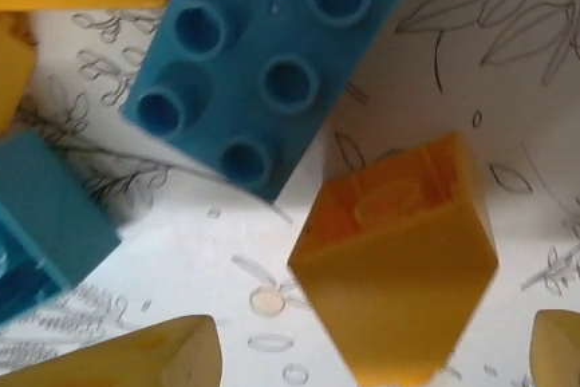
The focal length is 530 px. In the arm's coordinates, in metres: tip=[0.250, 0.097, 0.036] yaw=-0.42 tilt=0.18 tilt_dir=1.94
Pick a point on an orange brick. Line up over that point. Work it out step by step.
Orange brick: pixel (391, 273)
Where the gripper would land: (376, 336)
Gap right in the picture ≈ 0.003 m
Gap up in the picture ≈ 0.017 m
Picture right, in the arm's axes = (cos(yaw), sin(yaw)) = (cos(-0.42), sin(-0.42)) = (0.913, -0.408)
Picture up, in the arm's axes = (-sin(yaw), cos(yaw)) = (0.408, 0.913)
Move = gap right × picture right + gap up × picture up = 0.003 × (0.913, -0.408) + 0.017 × (0.408, 0.913) = (0.010, 0.014) m
Target = tip + move = (0.250, 0.097) + (0.010, 0.014) = (0.260, 0.111) m
Length of the move = √(0.010² + 0.014²) = 0.017 m
Lined up before moving (within 0.02 m)? 0.017 < 0.02, so yes
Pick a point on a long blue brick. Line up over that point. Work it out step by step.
Long blue brick: pixel (288, 4)
Where the gripper would land: (376, 336)
Gap right in the picture ≈ -0.014 m
Gap up in the picture ≈ 0.057 m
Picture right, in the arm's axes = (cos(yaw), sin(yaw)) = (cos(-0.42), sin(-0.42)) = (0.913, -0.408)
Picture up, in the arm's axes = (-sin(yaw), cos(yaw)) = (0.408, 0.913)
Move = gap right × picture right + gap up × picture up = -0.014 × (0.913, -0.408) + 0.057 × (0.408, 0.913) = (0.010, 0.058) m
Target = tip + move = (0.250, 0.097) + (0.010, 0.058) = (0.260, 0.155) m
Length of the move = √(0.010² + 0.058²) = 0.059 m
Lined up before moving (within 0.02 m)? 0.059 ≥ 0.02, so no
